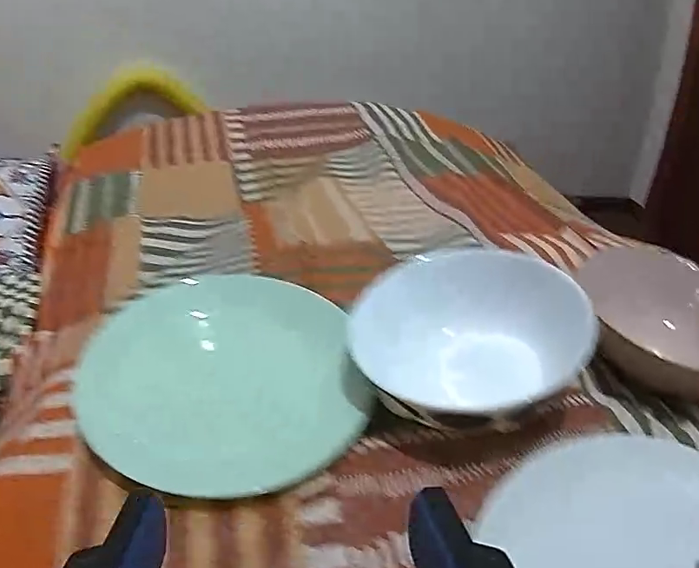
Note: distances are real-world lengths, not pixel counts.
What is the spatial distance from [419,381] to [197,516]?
155mm

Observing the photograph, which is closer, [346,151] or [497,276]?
[497,276]

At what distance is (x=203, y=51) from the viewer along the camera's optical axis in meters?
1.36

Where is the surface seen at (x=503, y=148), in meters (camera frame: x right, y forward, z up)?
(0.265, 0.875, 0.236)

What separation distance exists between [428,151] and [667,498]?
0.60 metres

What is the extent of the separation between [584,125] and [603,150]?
0.19m

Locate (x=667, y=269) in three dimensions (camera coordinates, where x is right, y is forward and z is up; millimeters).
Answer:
(265, 389, 21)

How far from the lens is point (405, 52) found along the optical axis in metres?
1.59

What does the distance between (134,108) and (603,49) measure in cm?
175.2

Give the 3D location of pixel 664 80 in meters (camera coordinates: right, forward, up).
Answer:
(1.440, 2.000, 0.971)

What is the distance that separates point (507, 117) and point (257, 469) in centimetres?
187.4

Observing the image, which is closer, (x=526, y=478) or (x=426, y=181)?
(x=526, y=478)

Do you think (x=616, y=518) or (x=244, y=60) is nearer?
(x=616, y=518)

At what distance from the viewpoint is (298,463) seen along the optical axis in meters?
0.26

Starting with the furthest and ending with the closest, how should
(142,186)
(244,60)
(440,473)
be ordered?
(244,60) → (142,186) → (440,473)

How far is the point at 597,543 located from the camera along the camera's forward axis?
0.22 meters

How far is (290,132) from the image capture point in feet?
2.50

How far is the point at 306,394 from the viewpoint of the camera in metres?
0.32

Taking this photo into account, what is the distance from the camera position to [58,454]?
263 mm

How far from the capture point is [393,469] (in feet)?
0.88

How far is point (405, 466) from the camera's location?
268 millimetres

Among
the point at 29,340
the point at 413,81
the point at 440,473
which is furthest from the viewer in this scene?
the point at 413,81

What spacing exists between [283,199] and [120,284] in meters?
0.21
